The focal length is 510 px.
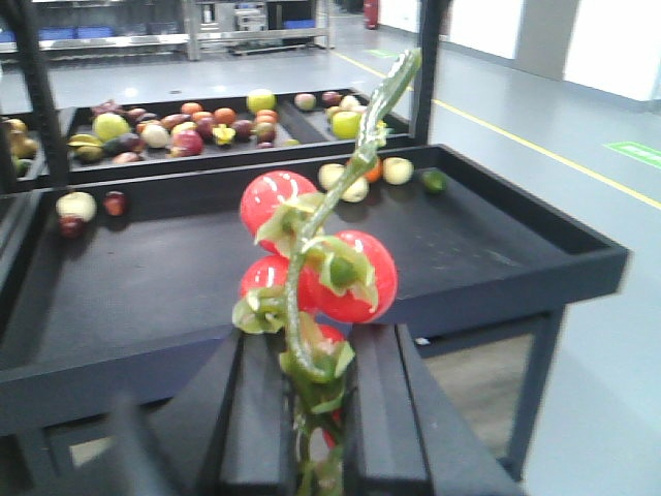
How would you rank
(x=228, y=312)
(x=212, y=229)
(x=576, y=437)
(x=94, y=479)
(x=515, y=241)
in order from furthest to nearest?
(x=576, y=437) → (x=212, y=229) → (x=515, y=241) → (x=228, y=312) → (x=94, y=479)

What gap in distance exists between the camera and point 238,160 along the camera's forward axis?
154.3cm

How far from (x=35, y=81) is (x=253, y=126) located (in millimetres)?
775

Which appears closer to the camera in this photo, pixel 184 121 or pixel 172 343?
pixel 172 343

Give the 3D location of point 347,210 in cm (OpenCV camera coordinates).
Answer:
(7.9, -4.0, 135.0)

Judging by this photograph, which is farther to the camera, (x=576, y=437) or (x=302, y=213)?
(x=576, y=437)

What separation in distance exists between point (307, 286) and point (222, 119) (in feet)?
6.386

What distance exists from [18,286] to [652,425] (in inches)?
70.11

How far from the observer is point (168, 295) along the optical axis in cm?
101.8

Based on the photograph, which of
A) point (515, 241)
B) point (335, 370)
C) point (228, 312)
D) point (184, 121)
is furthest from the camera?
point (184, 121)

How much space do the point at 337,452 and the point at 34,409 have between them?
81.5 cm

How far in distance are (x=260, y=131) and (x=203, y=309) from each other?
37.64 inches

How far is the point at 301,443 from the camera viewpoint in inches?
4.03

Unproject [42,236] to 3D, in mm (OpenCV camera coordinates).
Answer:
(-628, 24, 1173)

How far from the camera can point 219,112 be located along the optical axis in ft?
6.514

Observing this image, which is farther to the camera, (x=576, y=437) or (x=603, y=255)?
(x=576, y=437)

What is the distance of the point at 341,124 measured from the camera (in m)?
1.803

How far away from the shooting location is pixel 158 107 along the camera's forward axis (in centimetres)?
209.3

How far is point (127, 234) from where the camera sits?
4.090 feet

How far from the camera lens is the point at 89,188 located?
1.341 metres

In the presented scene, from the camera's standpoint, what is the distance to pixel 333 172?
1427mm

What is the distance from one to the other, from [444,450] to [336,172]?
4.464 feet

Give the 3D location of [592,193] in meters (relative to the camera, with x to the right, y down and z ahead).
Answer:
(1.675, -0.194, 3.131)
